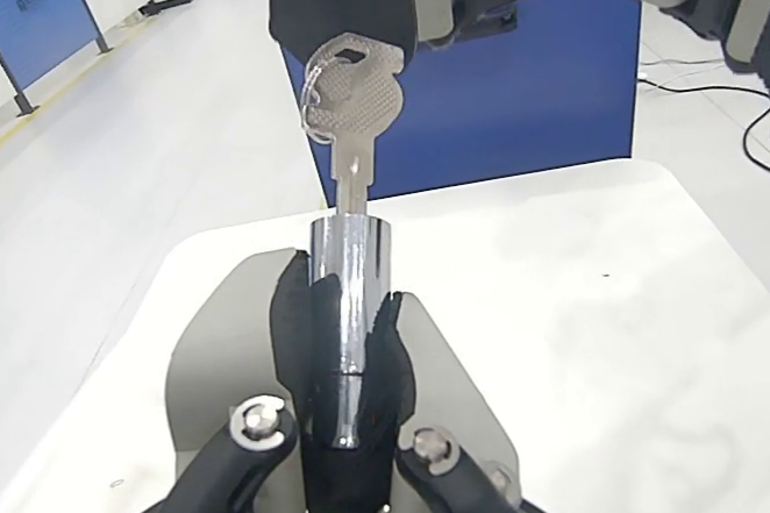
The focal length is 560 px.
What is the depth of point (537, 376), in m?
0.424
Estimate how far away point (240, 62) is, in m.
3.683
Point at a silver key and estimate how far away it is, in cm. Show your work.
Location: (351, 91)
Opposite edges: (300, 107), (379, 133)
Apparent size = sqrt((379 - 300)**2 + (133 - 107)**2) = 83 px
Real size ~ 2.2 cm
Depth = focal length * real size / apparent size = 560 * 2.2 / 83 = 14.8 cm
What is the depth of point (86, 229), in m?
2.270
